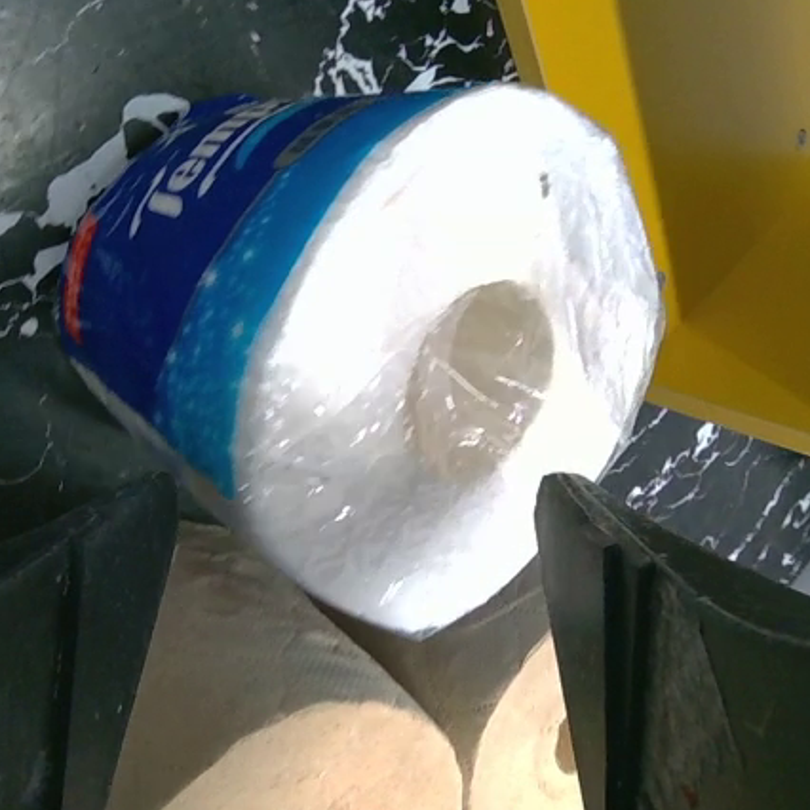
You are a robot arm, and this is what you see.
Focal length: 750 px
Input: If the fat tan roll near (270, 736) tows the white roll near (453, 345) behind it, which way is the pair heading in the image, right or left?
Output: left
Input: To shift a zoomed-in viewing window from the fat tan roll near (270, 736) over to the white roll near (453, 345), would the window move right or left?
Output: right
